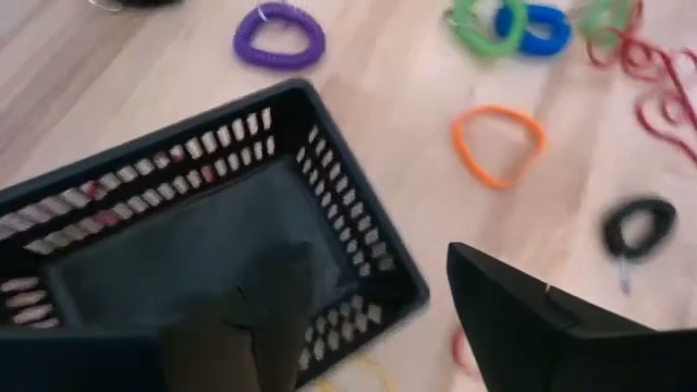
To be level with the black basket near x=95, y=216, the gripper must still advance 2.3 inches.
